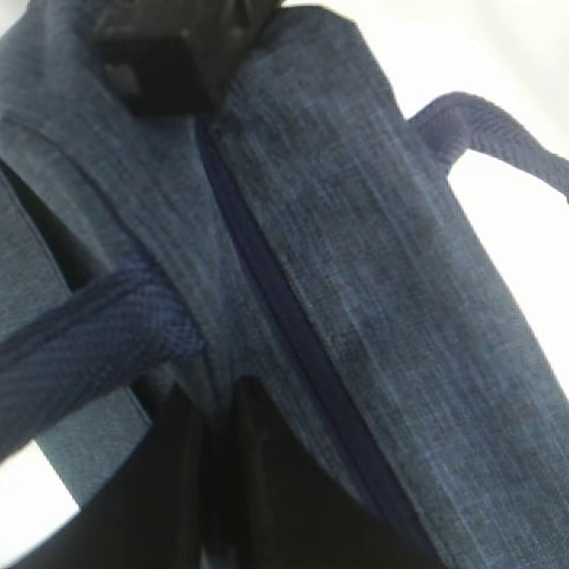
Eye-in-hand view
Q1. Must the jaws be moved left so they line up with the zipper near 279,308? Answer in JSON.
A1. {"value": false}

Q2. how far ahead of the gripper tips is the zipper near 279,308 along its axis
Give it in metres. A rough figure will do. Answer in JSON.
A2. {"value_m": 0.01}

